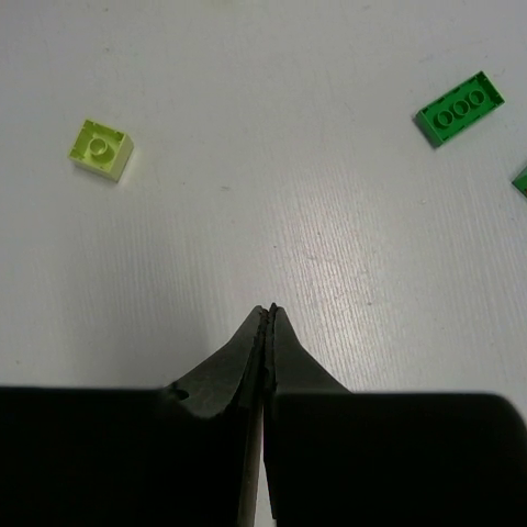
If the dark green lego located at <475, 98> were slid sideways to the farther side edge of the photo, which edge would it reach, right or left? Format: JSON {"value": "left"}
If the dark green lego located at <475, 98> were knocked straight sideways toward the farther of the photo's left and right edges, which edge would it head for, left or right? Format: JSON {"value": "left"}
